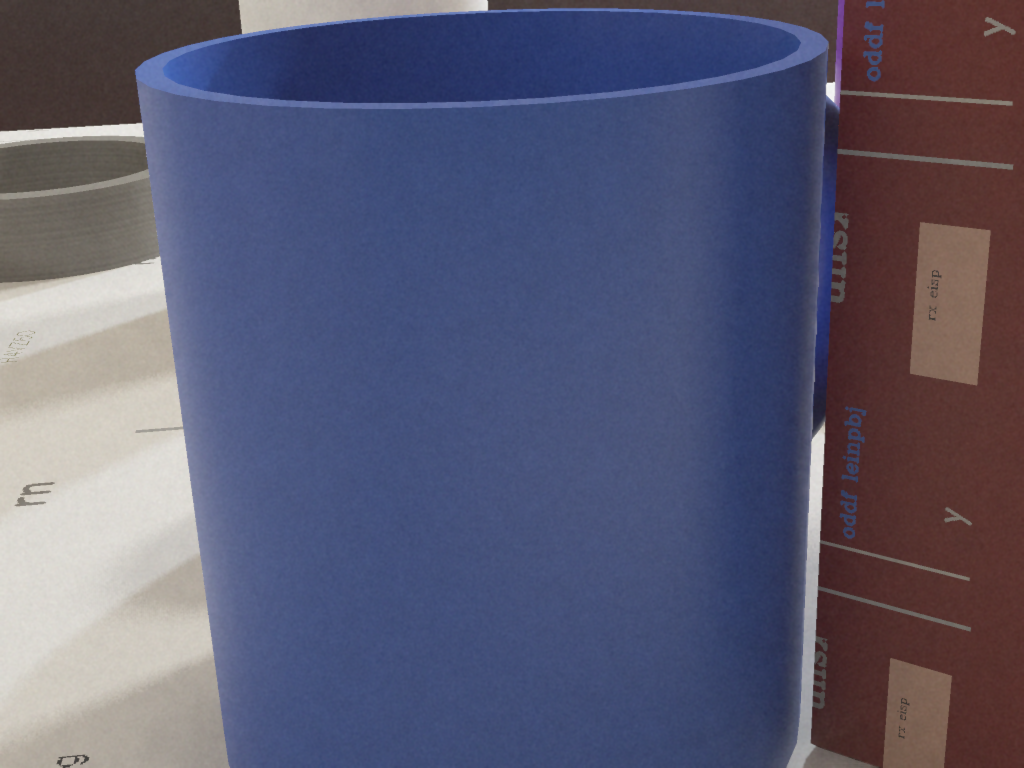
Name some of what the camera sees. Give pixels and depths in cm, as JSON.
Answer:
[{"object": "mug", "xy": [501, 380], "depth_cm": 13.6}]

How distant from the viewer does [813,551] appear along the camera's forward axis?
231mm

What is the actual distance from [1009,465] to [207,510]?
3.56 inches

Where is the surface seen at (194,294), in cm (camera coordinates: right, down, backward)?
(-3.4, -1.0, -14.9)

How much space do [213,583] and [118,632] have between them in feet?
0.18

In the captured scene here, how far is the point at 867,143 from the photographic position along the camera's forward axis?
15.1 cm

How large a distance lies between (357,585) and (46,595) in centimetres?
10.0

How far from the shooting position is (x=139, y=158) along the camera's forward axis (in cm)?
46.3

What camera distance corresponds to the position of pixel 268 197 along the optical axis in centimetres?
13.5

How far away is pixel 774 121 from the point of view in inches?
5.52

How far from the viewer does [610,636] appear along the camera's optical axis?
0.15 metres

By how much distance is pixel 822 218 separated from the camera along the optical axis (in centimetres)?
21.4

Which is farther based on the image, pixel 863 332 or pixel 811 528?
pixel 811 528

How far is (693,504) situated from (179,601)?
0.352 feet

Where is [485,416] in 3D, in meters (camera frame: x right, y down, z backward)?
(-0.003, 0.003, -0.137)

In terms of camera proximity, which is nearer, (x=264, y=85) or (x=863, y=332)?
(x=863, y=332)

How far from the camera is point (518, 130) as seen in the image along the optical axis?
12.7 cm
